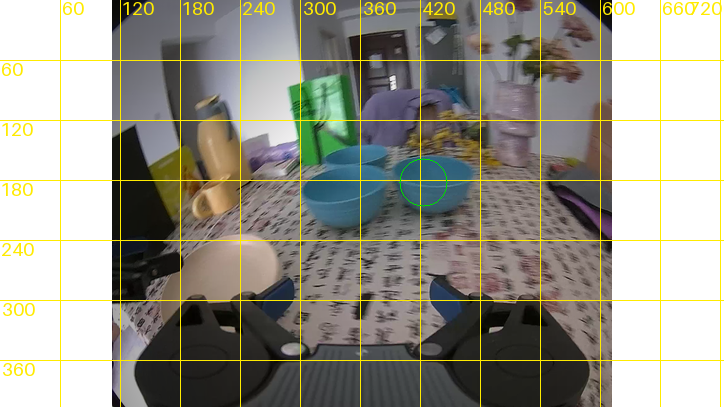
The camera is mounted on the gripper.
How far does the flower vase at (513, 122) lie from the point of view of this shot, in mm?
approximately 472mm
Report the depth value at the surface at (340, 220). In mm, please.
approximately 352mm
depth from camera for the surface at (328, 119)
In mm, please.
approximately 629mm
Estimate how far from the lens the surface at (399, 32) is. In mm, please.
approximately 3378mm
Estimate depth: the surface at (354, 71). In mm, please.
approximately 4100mm
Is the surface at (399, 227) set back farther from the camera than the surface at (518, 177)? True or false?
false
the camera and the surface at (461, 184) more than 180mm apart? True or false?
true
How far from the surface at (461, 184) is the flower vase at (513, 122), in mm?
approximately 354mm
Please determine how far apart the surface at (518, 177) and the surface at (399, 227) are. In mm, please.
approximately 367mm
